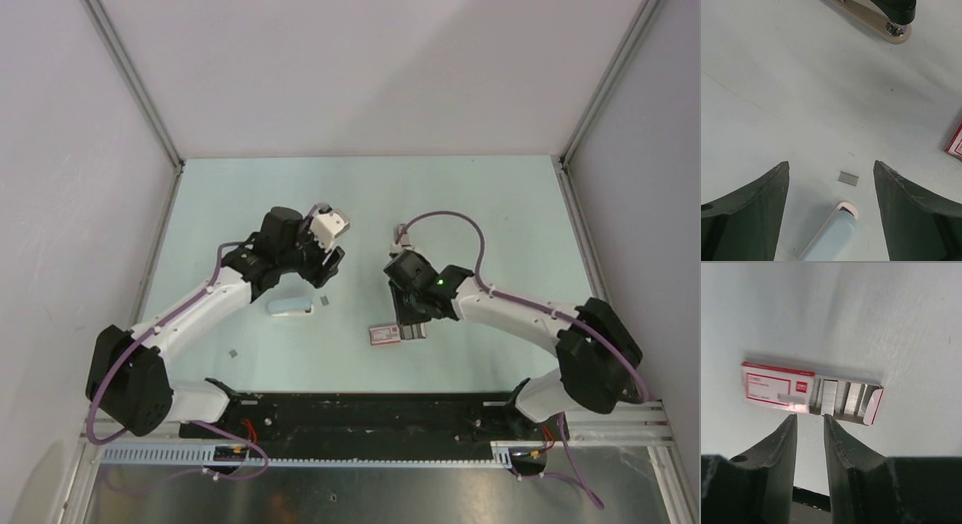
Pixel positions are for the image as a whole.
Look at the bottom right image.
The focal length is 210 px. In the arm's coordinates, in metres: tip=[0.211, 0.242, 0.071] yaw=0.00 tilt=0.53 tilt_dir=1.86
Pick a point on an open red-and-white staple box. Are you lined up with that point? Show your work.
Open red-and-white staple box: at (777, 387)
Spot straight below the gripper: (819, 393)
Offset right in the picture ~ -0.038 m
Offset up in the picture ~ 0.005 m
Picture right, in the arm's axes = (cos(yaw), sin(yaw)) = (cos(0.00), sin(0.00)) = (1.000, 0.000)
Picture up, in the arm's axes = (-sin(yaw), cos(yaw)) = (0.000, 1.000)
Move = offset right * picture right + offset up * picture up = -0.038 * (1.000, 0.000) + 0.005 * (0.000, 1.000) = (-0.038, 0.005) m
Goal = tip + move = (0.211, 0.242) + (-0.038, 0.005) = (0.173, 0.247) m
Distance to move = sqrt((-0.038)**2 + 0.005**2) = 0.038 m
Lined up (within 0.02 m)? 0.038 >= 0.02, so no
